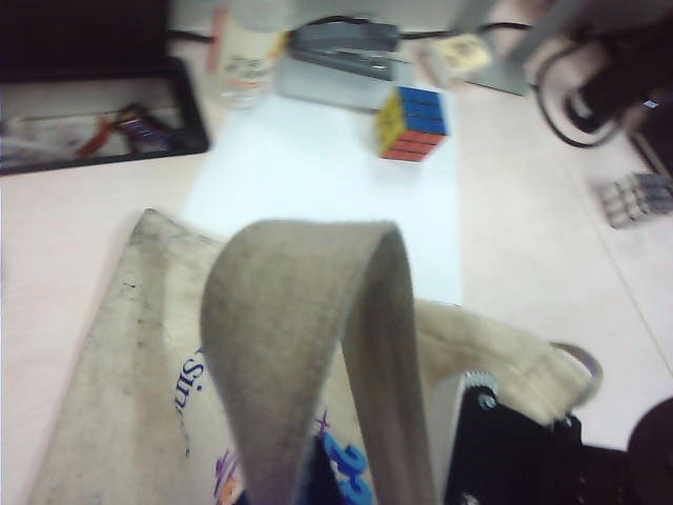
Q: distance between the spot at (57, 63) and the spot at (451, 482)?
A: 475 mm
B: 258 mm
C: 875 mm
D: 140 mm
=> A
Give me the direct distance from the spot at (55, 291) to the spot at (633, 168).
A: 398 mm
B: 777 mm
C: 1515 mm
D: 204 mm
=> B
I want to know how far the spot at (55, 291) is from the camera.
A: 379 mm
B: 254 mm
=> A
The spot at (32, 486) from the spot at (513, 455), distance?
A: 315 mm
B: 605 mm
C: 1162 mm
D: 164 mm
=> A
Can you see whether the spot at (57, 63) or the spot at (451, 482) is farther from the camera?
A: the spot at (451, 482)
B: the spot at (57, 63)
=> B
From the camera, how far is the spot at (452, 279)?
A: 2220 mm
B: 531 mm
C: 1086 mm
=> B
